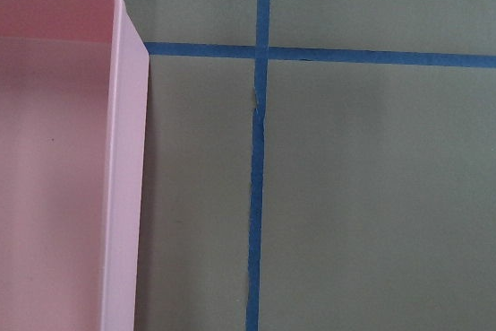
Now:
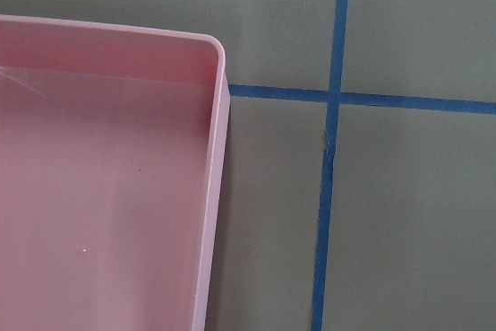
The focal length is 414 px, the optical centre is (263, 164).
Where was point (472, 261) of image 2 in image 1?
[408, 217]
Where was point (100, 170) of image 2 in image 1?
[8, 142]
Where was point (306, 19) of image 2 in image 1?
out of view
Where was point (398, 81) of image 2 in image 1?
[328, 33]
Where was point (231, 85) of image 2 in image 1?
[149, 43]
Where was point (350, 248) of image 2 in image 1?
[285, 211]
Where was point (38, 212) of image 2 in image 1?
out of view
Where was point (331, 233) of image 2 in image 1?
[265, 197]
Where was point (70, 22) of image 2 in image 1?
out of view
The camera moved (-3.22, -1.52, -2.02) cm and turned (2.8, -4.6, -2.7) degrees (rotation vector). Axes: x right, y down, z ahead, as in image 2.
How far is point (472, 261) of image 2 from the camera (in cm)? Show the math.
Match in image 1: (408, 217)
Lens distortion: small
Without the rotation = (408, 217) rotated by (-2.8, 4.6, 2.7) degrees = (445, 248)
Parallax in x = 445 − 472 = -27 px
Pixels from centre = 445 − 263 = 182 px
Depth = (focal length × move right − pixels from centre × move ahead) / parallax = (414 × (-3.22) − 182 × (-2.02)) / (-27) = (-1333.08 − (-367.64)) / (-27) = -965.44 / (-27) = 35.8 cm
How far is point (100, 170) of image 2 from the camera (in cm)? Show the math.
Match in image 1: (8, 142)
Lens distortion: small
Without the rotation = (8, 142) rotated by (-2.8, 4.6, 2.7) degrees = (53, 152)
Parallax in x = 53 − 100 = -47 px
Pixels from centre = 53 − 263 = -210 px
Depth = (focal length × move right − pixels from centre × move ahead) / parallax = (414 × (-3.22) − (-210) × (-2.02)) / (-47) = (-1333.08 − 424.2) / (-47) = -1757.28 / (-47) = 37.4 cm
